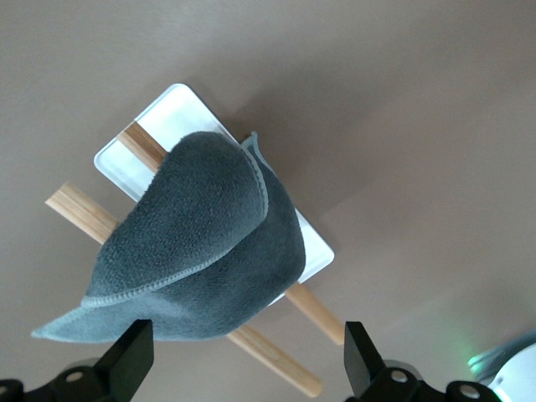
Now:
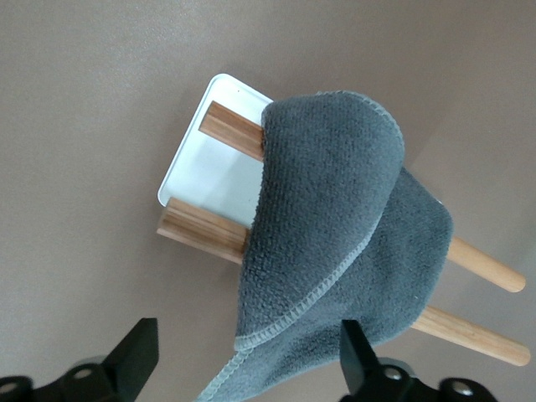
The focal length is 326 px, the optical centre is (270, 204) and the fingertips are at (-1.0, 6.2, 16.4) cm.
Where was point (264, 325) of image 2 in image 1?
[102, 295]
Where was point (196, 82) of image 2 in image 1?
[160, 81]
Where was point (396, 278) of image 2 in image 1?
[220, 299]
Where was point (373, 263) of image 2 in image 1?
[206, 282]
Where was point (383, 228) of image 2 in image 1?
[228, 260]
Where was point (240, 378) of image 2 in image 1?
[80, 325]
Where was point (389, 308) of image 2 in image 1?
[205, 318]
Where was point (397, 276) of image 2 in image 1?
[221, 299]
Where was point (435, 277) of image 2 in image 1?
[255, 310]
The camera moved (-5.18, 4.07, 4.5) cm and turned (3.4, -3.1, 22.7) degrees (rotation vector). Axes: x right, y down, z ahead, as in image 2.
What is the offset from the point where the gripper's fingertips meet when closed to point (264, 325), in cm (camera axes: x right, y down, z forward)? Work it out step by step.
In image 1: (102, 295)
Lens distortion: small
With the camera's turn undone = (102, 295) rotated by (-3.4, 3.1, -22.7) degrees = (171, 368)
Disparity in x = 171 - 264 = -93 px
Pixels from centre = 171 - 270 = -99 px
Depth = (focal length * move right - pixels from centre * move ahead) / disparity = (326 * (-5.18) - (-99) * 4.5) / (-93) = (-1688.68 - (-445.5)) / (-93) = -1243.18 / (-93) = 13.4 cm
Right of the camera = (x - centre x) * depth / focal length = (264 - 270) * 13.4 / 326 = -0.2 cm
Down from the camera = (y - centre y) * depth / focal length = (325 - 204) * 13.4 / 326 = 5.0 cm
Offset = (right, down, depth) - fingertips = (-0.2, 5.0, 13.4) - (-1.0, 6.2, 16.4) = (0.8, -1.2, -3.0) cm
Between the fingers? maybe
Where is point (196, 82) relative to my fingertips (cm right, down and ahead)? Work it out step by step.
In image 1: (160, 81)
Lens distortion: small
With the camera's turn undone = (160, 81) rotated by (-3.4, 3.1, -22.7) degrees = (147, 151)
Disparity in y = 151 - 82 = 69 px
Pixels from centre = 151 - 204 = -53 px
Depth = (focal length * move down - pixels from centre * move ahead) / disparity = (326 * 4.07 - (-53) * 4.5) / 69 = (1326.82 - (-238.5)) / 69 = 1565.32 / 69 = 22.7 cm
Right of the camera = (x - centre x) * depth / focal length = (196 - 270) * 22.7 / 326 = -5.2 cm
Down from the camera = (y - centre y) * depth / focal length = (82 - 204) * 22.7 / 326 = -8.5 cm
Offset = (right, down, depth) - fingertips = (-5.2, -8.5, 22.7) - (-1.0, 6.2, 16.4) = (-4.2, -14.7, 6.3) cm
Between the fingers? no
